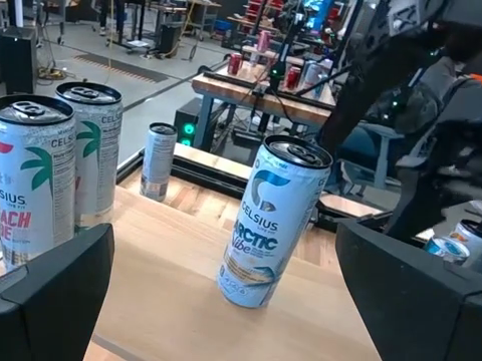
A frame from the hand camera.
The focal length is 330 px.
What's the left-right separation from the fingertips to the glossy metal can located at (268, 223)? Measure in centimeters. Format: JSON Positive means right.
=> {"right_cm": 5}
